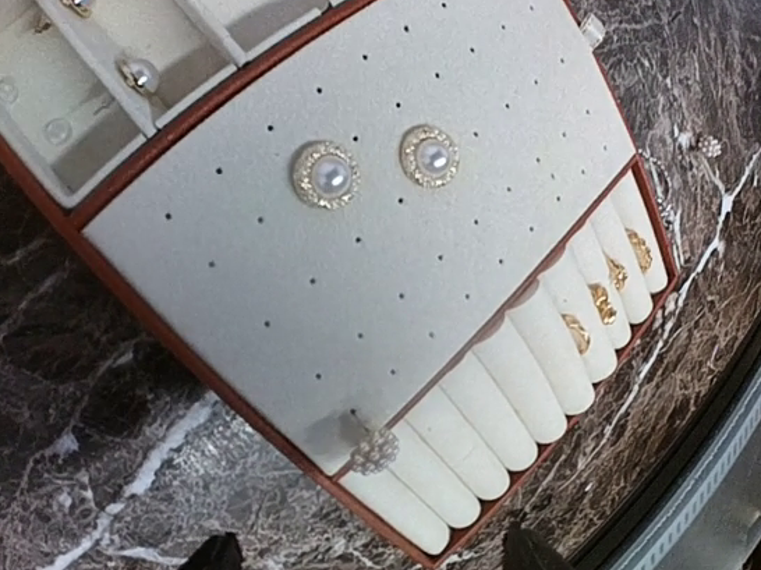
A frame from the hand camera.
[request] If this photo were flipped upside down, would the small silvery beaded stud near x=375, y=455 appear above the tiny sparkly silver stud near x=431, y=155?
[reply] Yes
[request] If this image were a map with north pointing up, which of the small silvery beaded stud near x=375, y=455 or the tiny sparkly silver stud near x=431, y=155 would lie further north?
[reply] The tiny sparkly silver stud
